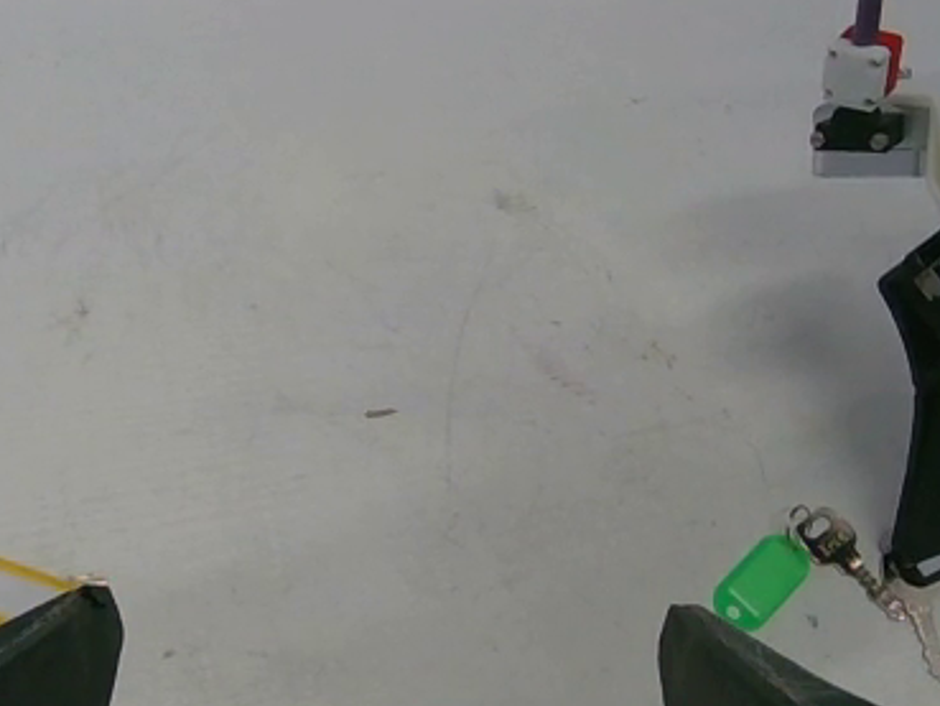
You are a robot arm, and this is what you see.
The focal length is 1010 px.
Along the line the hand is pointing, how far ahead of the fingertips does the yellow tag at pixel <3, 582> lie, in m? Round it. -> The yellow tag at pixel <3, 582> lies ahead of the gripper tips, along the gripper axis, by 0.11 metres.
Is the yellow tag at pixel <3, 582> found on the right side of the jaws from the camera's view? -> No
